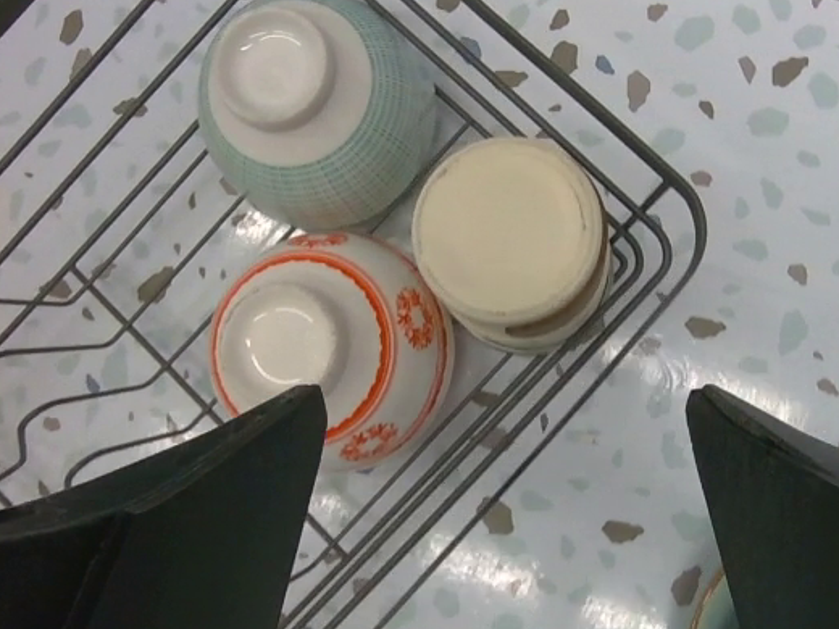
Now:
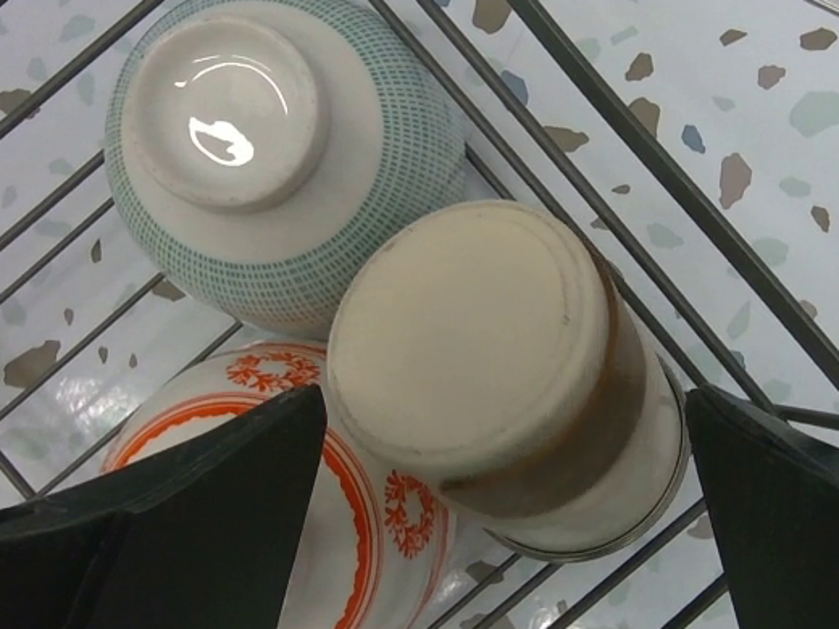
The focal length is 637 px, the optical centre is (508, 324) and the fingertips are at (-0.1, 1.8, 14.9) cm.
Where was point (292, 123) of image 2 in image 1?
[311, 67]
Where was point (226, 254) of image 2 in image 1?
[279, 160]
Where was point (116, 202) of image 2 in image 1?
[204, 150]
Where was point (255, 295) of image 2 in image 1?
[300, 190]
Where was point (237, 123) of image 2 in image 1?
[278, 70]
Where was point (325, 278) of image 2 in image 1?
[343, 172]
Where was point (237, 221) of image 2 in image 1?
[283, 136]
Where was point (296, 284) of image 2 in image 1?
[325, 178]
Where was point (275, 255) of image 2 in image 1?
[309, 158]
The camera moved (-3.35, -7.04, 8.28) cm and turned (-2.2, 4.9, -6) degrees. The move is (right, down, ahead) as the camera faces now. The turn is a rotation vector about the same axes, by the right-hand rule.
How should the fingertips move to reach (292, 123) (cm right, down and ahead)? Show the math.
Match in image 1: (311, 67)
Lens distortion: small
With the camera's turn undone = (311, 67) rotated by (2.2, -4.9, 6) degrees = (277, 7)
Shift in y = 7 - 123 = -116 px
Pixels from centre = 7 - 324 = -317 px
Depth = (focal length * move down - pixels from centre * move ahead) / shift = (637 * (-7.04) - (-317) * 8.28) / (-116) = (-4484.48 - (-2624.76)) / (-116) = -1859.72 / (-116) = 16.0 cm
Right of the camera = (x - centre x) * depth / focal length = (292 - 508) * 16.0 / 637 = -5.4 cm
Down from the camera = (y - centre y) * depth / focal length = (123 - 324) * 16.0 / 637 = -5.0 cm
From the fingertips = (right, down, depth) - fingertips = (-5.4, -5.0, 16.0) - (-0.1, 1.8, 14.9) = (-5.3, -6.8, 1.1) cm
Would the fingertips close on that exact spot? no
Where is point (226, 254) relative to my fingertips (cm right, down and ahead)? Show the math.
Match in image 1: (279, 160)
Lens distortion: small
With the camera's turn undone = (279, 160) rotated by (2.2, -4.9, 6) degrees = (233, 100)
Shift in y = 100 - 254 = -154 px
Pixels from centre = 100 - 324 = -224 px
Depth = (focal length * move down - pixels from centre * move ahead) / shift = (637 * (-7.04) - (-224) * 8.28) / (-154) = (-4484.48 - (-1854.72)) / (-154) = -2629.76 / (-154) = 17.1 cm
Right of the camera = (x - centre x) * depth / focal length = (226 - 508) * 17.1 / 637 = -7.6 cm
Down from the camera = (y - centre y) * depth / focal length = (254 - 324) * 17.1 / 637 = -1.9 cm
From the fingertips = (right, down, depth) - fingertips = (-7.6, -1.9, 17.1) - (-0.1, 1.8, 14.9) = (-7.5, -3.7, 2.2) cm
Would the fingertips close on that exact spot? no
